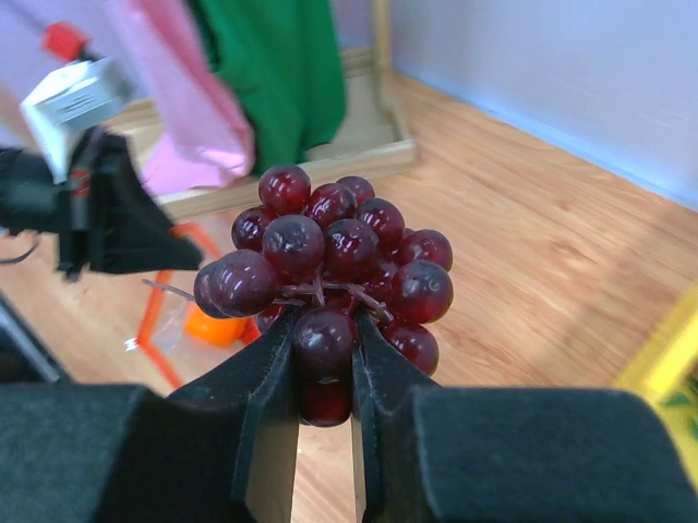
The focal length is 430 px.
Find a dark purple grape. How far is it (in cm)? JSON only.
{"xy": [285, 184], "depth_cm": 14.0}
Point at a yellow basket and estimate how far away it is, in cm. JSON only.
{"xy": [662, 375], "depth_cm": 28.6}
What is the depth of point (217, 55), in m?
0.375
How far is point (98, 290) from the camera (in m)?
0.634
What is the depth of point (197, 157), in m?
0.463
